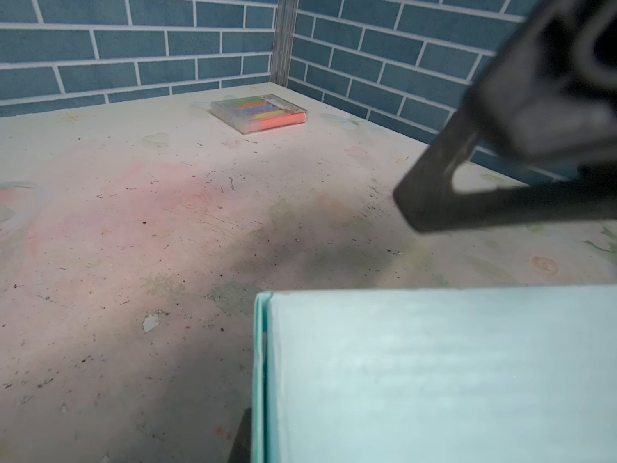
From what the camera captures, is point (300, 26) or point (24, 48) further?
point (300, 26)

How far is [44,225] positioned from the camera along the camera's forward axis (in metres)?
0.209

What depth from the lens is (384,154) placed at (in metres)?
0.482

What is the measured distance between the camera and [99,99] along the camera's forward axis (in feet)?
1.470

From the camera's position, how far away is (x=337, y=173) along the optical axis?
398 millimetres

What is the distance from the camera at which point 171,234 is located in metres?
0.236

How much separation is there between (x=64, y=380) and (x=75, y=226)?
0.139 meters

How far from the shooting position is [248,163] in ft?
1.210

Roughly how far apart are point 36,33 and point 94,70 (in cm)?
7.8

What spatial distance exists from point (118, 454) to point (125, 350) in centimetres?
5.4

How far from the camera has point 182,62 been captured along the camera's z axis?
54.3cm

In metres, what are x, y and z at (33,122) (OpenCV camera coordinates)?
(-0.378, -0.143, 0.338)

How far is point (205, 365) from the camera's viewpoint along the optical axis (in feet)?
0.519

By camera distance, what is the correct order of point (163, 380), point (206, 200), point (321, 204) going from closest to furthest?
point (163, 380) < point (206, 200) < point (321, 204)

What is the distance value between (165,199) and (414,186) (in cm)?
26.0

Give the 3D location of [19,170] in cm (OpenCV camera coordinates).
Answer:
(-31.1, -6.4, 25.8)

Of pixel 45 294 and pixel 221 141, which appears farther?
pixel 221 141

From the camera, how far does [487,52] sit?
52.8 centimetres

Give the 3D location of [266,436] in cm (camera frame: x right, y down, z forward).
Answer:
(-0.9, 3.8, 5.1)

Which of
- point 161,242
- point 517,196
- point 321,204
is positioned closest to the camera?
point 517,196

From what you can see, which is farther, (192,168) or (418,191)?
(192,168)

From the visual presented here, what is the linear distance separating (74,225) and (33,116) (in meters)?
0.267

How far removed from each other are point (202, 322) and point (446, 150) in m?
0.165
